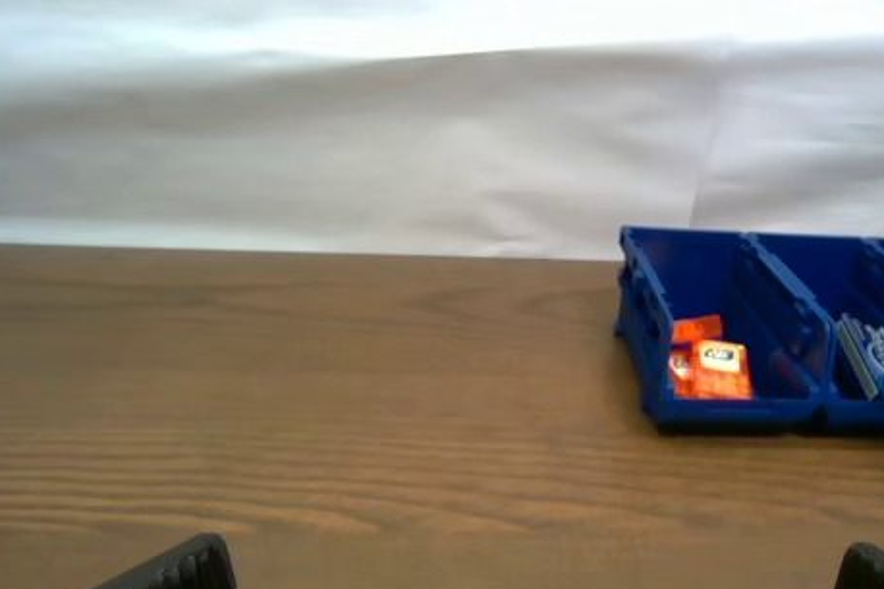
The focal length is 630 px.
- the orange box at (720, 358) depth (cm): 41
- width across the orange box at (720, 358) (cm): 4
